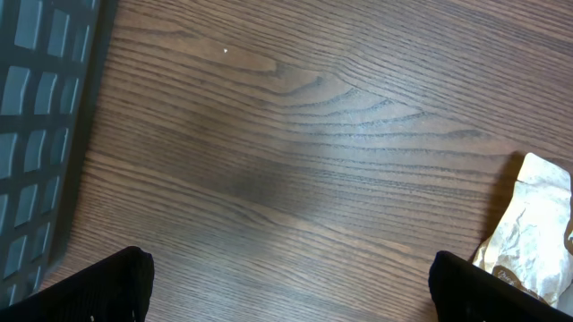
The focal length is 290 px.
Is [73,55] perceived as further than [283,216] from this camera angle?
No

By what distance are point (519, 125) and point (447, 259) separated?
23.9cm

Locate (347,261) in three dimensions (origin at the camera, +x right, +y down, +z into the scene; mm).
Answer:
(56, 94, 272)

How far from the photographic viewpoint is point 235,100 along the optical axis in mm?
251

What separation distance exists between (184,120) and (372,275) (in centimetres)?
22.4

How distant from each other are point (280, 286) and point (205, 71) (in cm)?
20.8

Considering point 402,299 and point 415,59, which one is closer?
point 415,59

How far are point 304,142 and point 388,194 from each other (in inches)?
3.52

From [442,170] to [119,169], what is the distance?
0.29 metres

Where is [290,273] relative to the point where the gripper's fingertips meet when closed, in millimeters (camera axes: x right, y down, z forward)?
(3, 71, 178)

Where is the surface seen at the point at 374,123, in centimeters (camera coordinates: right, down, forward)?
(7.6, -3.3, 25.5)

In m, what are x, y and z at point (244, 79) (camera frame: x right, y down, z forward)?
(-0.037, -0.071, 0.248)

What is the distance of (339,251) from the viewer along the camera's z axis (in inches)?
10.66

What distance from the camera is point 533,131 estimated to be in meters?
0.26

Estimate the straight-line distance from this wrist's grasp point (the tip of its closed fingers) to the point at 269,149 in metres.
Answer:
0.17

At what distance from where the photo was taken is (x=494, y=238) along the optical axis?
0.26 meters

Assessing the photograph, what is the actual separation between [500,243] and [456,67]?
0.16 m

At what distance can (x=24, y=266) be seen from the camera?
8.05 inches

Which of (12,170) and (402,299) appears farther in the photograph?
(402,299)

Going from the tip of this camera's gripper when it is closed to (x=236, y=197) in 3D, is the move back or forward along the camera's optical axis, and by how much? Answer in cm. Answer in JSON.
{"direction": "forward", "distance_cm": 16.8}

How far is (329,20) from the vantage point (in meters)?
0.24

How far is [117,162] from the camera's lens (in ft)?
0.84

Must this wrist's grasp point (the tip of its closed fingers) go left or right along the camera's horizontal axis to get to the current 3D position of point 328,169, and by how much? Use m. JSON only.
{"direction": "right", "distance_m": 0.036}

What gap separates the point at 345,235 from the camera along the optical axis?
269 millimetres

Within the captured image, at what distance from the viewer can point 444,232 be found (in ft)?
0.88
